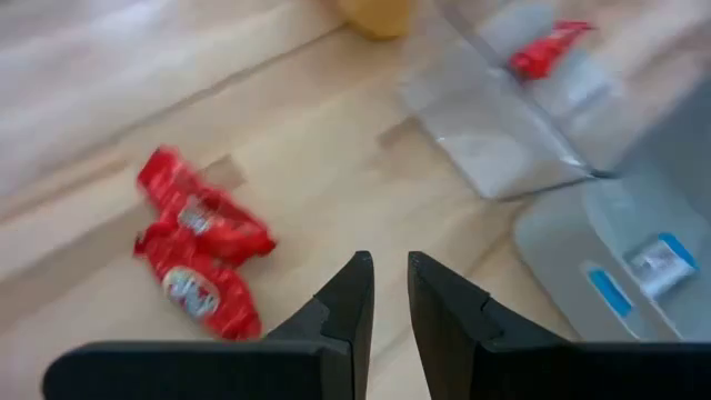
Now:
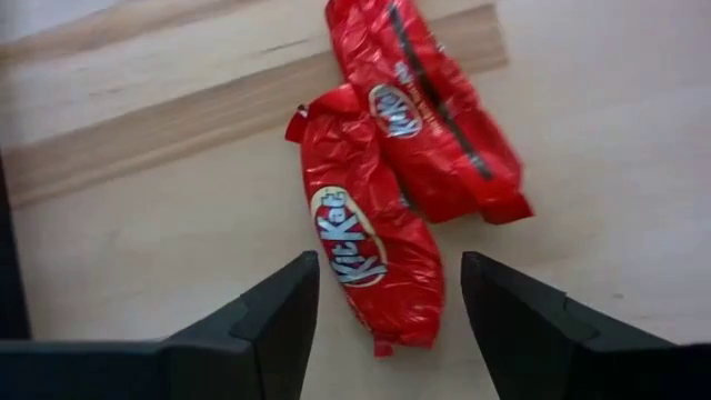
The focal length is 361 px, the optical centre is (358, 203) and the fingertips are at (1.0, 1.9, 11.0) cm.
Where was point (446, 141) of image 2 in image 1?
[226, 225]
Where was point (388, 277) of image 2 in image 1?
[222, 301]
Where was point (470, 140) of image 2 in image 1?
[237, 220]
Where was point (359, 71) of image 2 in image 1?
[169, 206]
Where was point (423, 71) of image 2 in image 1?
[205, 196]
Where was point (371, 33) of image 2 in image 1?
[170, 185]
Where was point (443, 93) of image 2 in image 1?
[217, 203]
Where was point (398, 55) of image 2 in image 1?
[188, 191]
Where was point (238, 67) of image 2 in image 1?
[86, 223]
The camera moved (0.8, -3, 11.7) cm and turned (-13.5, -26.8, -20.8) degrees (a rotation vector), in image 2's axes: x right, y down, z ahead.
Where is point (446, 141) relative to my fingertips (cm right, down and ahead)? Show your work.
In image 1: (226, 225)
Lens distortion: small
Corrected for the turn = (226, 225) rotated by (13.5, 26.8, 20.8) degrees = (413, 124)
Parallax in x = 413 − 446 = -33 px
Pixels from centre = 413 − 358 = 55 px
Depth = (focal length × move right − pixels from centre × move ahead) / parallax = (361 × 0.8 − 55 × 11.7) / (-33) = (288.8 − 643.5) / (-33) = -354.7 / (-33) = 10.7 cm
Right of the camera = (x − centre x) × depth / focal length = (446 − 358) × 10.7 / 361 = 2.6 cm
Down from the camera = (y − centre y) × depth / focal length = (141 − 203) × 10.7 / 361 = -1.8 cm
From the fingertips = (right, down, depth) − fingertips = (2.6, -1.8, 10.7) − (1.0, 1.9, 11.0) = (1.6, -3.7, -0.3) cm
Would closing now pinch that exact spot? no
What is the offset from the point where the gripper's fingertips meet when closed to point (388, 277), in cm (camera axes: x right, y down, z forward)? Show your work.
In image 1: (222, 301)
Lens distortion: small
Corrected for the turn = (222, 301) rotated by (13.5, 26.8, 20.8) degrees = (387, 190)
Parallax in y = 190 − 277 = -87 px
Pixels from centre = 190 − 203 = -13 px
Depth = (focal length × move down − pixels from centre × move ahead) / parallax = (361 × (-3) − (-13) × 11.7) / (-87) = (-1083 − (-152.1)) / (-87) = -930.9 / (-87) = 10.7 cm
Right of the camera = (x − centre x) × depth / focal length = (388 − 358) × 10.7 / 361 = 0.9 cm
Down from the camera = (y − centre y) × depth / focal length = (277 − 203) × 10.7 / 361 = 2.2 cm
From the fingertips = (right, down, depth) − fingertips = (0.9, 2.2, 10.7) − (1.0, 1.9, 11.0) = (-0.1, 0.3, -0.3) cm
Would closing now pinch that exact spot? yes
